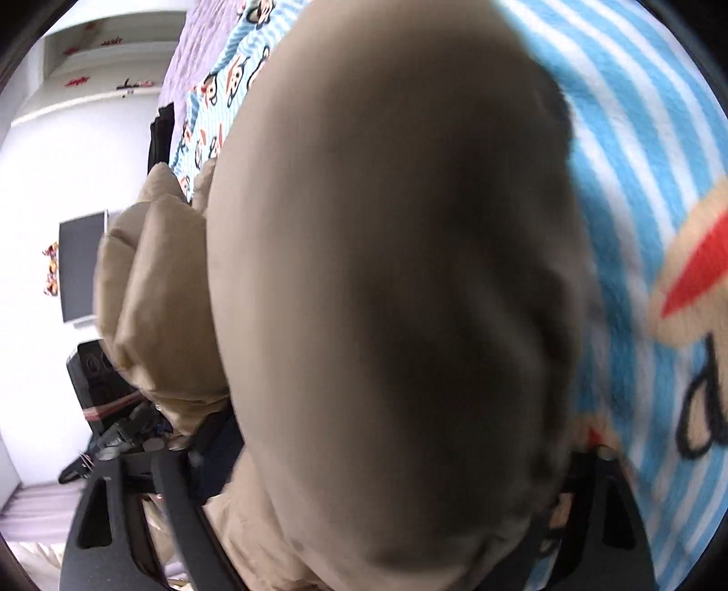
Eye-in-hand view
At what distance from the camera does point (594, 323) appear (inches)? 2.2in
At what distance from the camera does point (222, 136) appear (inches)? 10.3in
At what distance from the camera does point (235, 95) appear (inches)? 9.0in
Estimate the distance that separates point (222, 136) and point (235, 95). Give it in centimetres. 5.5cm
